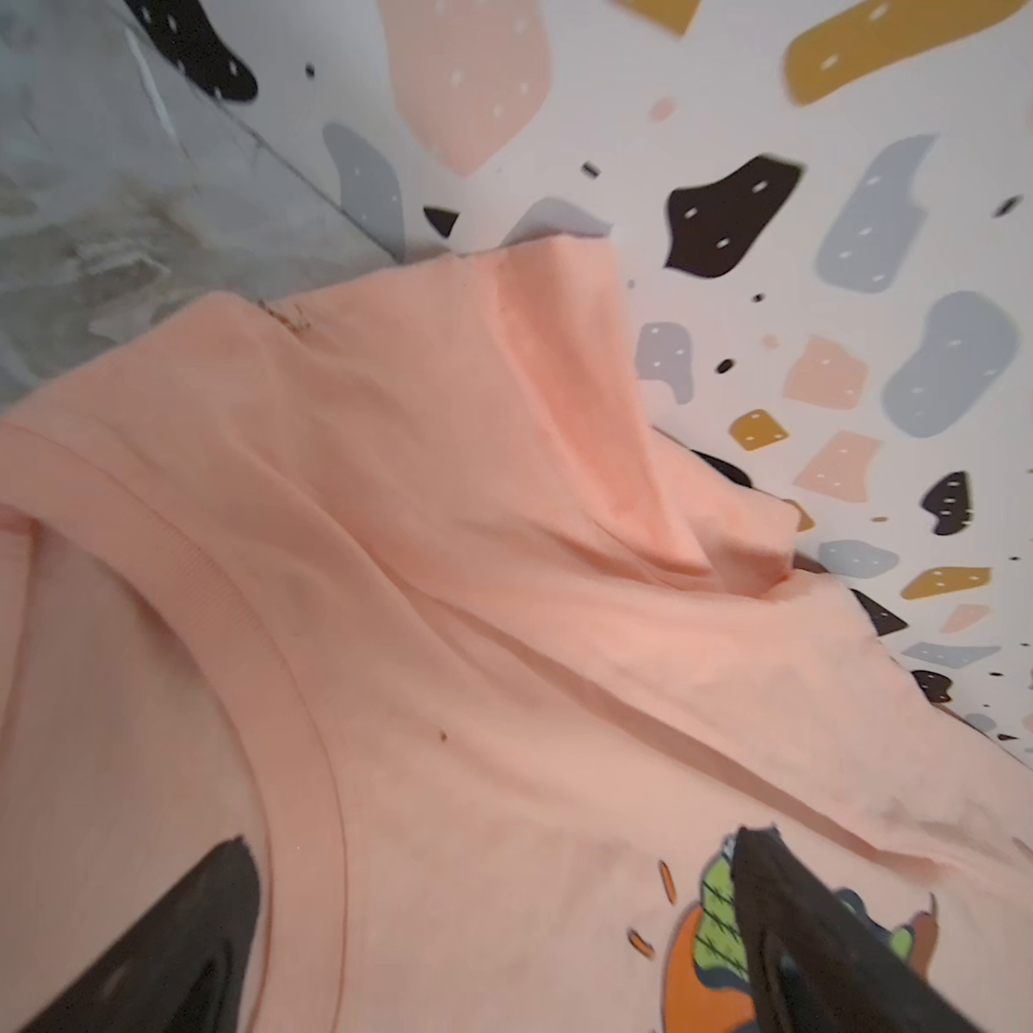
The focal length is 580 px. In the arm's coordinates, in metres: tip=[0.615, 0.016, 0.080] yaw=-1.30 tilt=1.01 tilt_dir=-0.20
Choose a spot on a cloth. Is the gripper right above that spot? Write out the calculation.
Cloth: pixel (349, 514)
Going straight down, the gripper lands at: (339, 852)
Offset right in the picture ≈ -0.008 m
Offset up in the picture ≈ 0.081 m
Picture right, in the arm's axes = (cos(yaw), sin(yaw)) = (cos(-1.30), sin(-1.30)) = (0.267, -0.964)
Picture up, in the arm's axes = (-sin(yaw), cos(yaw)) = (0.964, 0.267)
Move = offset right * picture right + offset up * picture up = -0.008 * (0.267, -0.964) + 0.081 * (0.964, 0.267) = (0.076, 0.029) m
Target = tip + move = (0.615, 0.016) + (0.076, 0.029) = (0.691, 0.045) m
Distance to move = sqrt(0.076^2 + 0.029^2) = 0.081 m
Lined up (within 0.02 m)? 0.081 >= 0.02, so no
